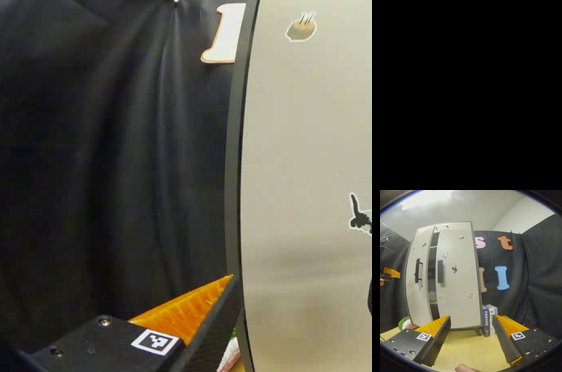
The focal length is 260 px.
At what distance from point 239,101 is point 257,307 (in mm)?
295

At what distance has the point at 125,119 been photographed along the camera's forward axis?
805 mm

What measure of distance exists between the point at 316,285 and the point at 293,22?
0.380 metres

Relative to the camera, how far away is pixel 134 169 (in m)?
0.833

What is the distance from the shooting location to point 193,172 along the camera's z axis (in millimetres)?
857

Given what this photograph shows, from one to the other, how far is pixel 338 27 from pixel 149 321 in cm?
36.7

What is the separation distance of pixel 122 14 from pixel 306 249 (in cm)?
86.1

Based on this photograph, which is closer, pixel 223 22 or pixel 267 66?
pixel 267 66

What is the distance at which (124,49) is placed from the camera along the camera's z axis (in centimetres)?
71.6

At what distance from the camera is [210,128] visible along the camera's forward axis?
32.49 inches

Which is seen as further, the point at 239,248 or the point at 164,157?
the point at 164,157

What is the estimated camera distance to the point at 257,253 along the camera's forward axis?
11.35 inches

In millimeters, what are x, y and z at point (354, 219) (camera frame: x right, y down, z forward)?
(181, 47, 237)

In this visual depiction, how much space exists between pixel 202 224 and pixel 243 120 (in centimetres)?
62.4

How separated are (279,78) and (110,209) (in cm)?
63.6

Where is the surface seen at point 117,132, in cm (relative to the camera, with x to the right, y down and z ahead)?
(-22.6, -17.6, 77.6)

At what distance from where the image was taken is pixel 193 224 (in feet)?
2.865

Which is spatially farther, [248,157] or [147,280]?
[147,280]

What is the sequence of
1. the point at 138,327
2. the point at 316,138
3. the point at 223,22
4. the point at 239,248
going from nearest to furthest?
the point at 138,327, the point at 316,138, the point at 239,248, the point at 223,22

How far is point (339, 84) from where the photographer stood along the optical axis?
22.8 cm

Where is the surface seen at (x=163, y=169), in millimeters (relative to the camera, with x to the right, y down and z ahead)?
(-79, -59, 881)

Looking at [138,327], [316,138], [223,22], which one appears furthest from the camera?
[223,22]

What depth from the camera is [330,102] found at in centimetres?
23.6
